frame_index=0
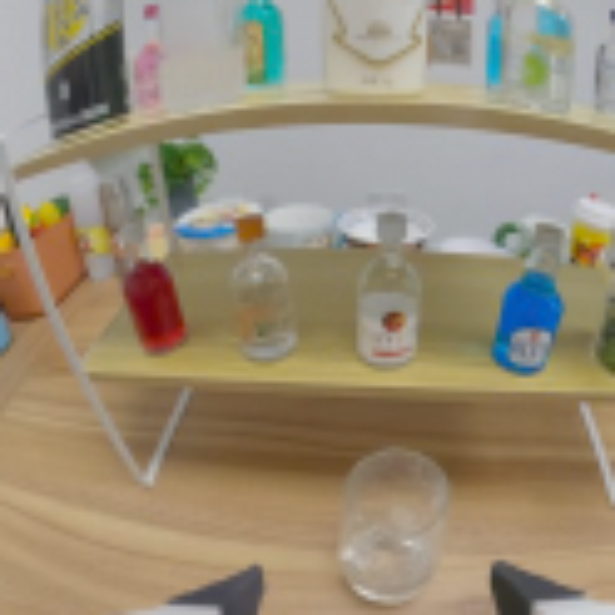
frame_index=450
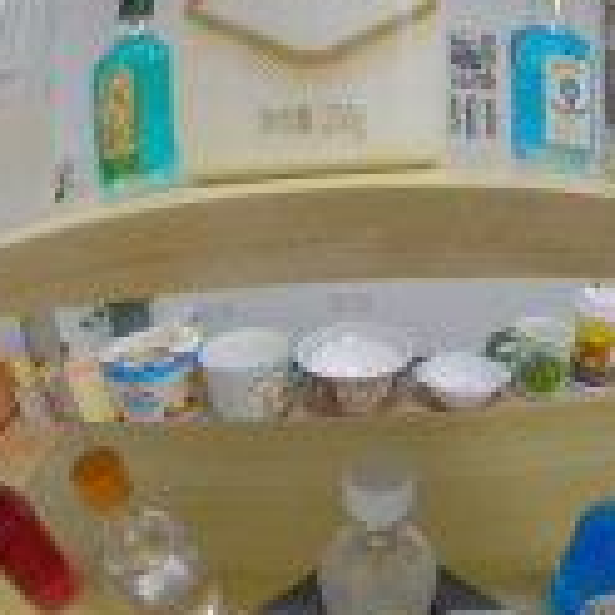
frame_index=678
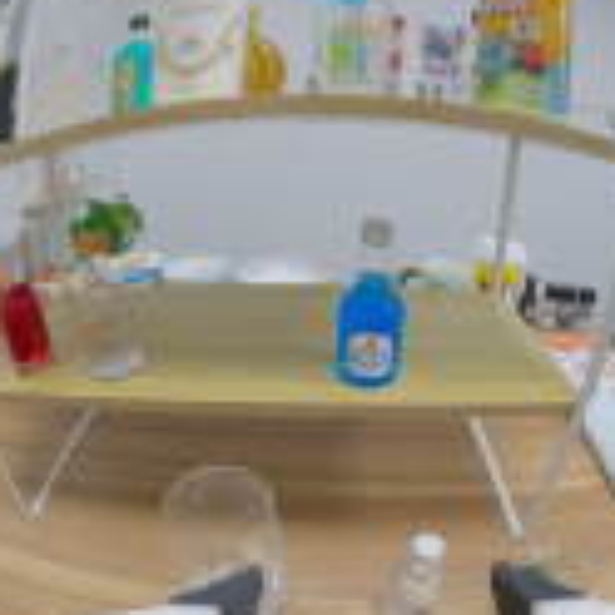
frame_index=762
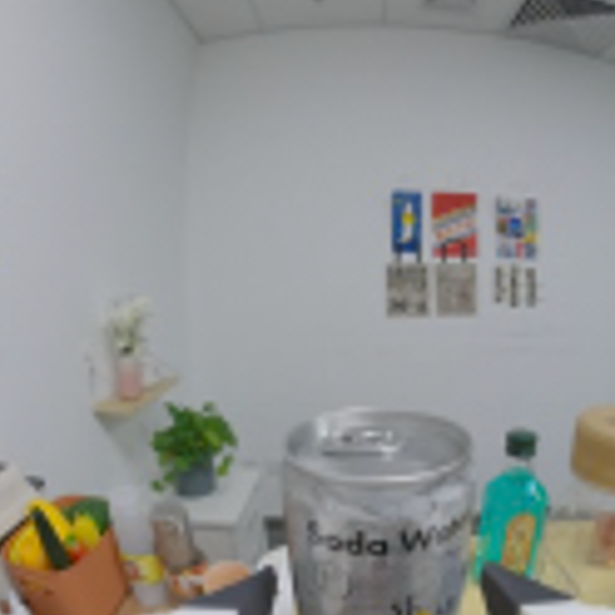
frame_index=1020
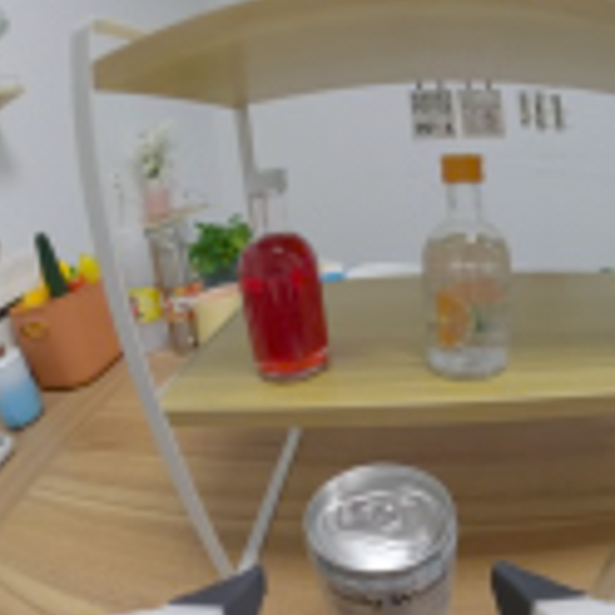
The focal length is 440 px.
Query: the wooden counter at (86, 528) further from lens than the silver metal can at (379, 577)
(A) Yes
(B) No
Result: A
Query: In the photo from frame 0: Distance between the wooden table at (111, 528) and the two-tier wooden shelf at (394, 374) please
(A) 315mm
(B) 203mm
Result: A
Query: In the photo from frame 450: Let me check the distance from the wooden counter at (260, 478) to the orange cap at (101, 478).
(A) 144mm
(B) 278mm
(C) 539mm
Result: A
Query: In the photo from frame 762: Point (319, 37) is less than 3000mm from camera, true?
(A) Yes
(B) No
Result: A
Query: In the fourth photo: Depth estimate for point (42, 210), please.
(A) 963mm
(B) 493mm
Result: A
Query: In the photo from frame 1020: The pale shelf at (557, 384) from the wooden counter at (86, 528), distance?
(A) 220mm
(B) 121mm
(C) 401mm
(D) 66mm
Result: C
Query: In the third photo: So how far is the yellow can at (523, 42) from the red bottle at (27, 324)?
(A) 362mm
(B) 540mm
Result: A
